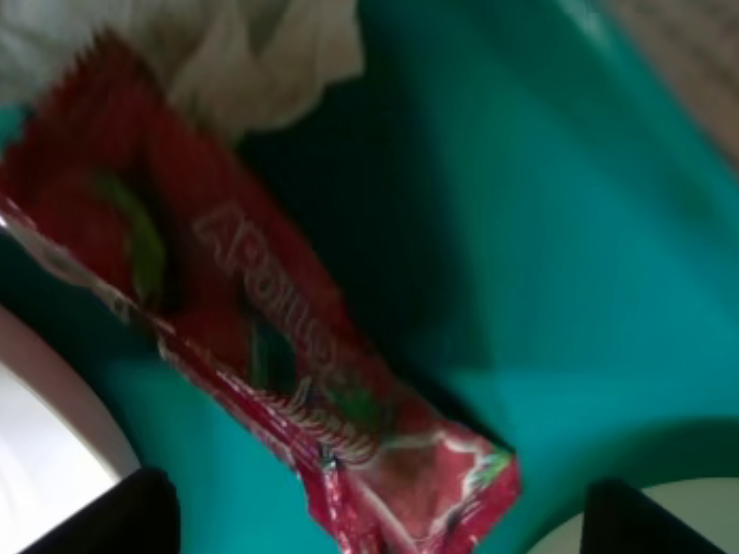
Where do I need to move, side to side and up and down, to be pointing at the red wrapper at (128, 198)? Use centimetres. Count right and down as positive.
(-2.7, -4.5)
